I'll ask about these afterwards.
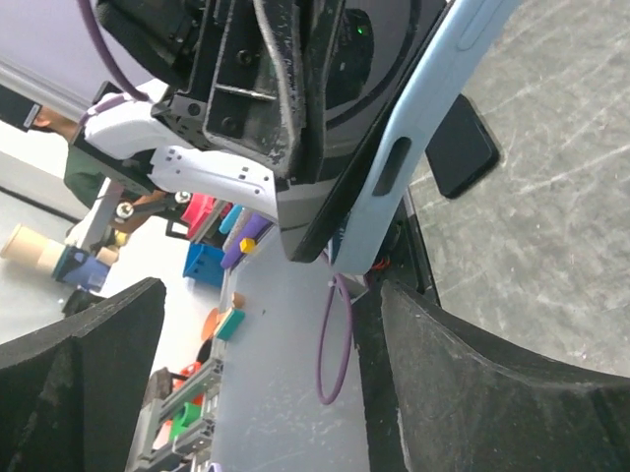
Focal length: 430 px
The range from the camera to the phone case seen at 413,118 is 9.6 cm.
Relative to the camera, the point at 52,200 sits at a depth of 296.9 cm.
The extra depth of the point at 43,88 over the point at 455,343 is 58.6 cm.
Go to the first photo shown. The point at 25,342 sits 8.5 cm from the camera.
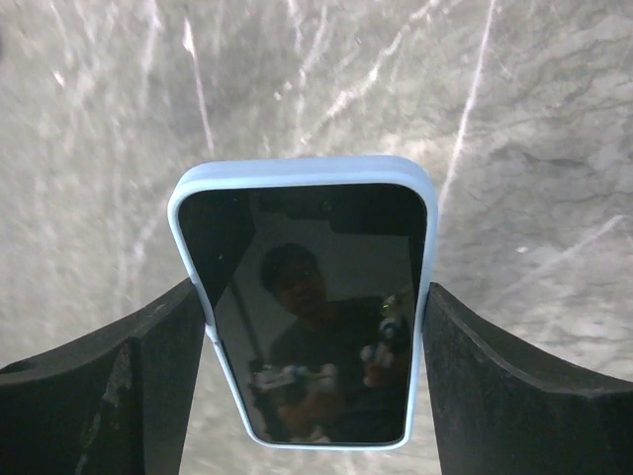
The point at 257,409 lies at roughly 18.0 cm from the camera.
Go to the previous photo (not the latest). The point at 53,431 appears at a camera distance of 7.7 cm.
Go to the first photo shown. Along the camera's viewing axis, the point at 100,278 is 266.3 cm out.
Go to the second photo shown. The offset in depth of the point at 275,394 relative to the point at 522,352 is 9.0 cm.
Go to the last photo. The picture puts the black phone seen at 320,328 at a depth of 14.7 cm.
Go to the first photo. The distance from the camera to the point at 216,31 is 19.8 cm.
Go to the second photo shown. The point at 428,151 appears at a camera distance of 23.9 cm.
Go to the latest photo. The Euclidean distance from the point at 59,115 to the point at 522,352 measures 47.0 cm.
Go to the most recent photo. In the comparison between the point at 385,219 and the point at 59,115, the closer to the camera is the point at 385,219.
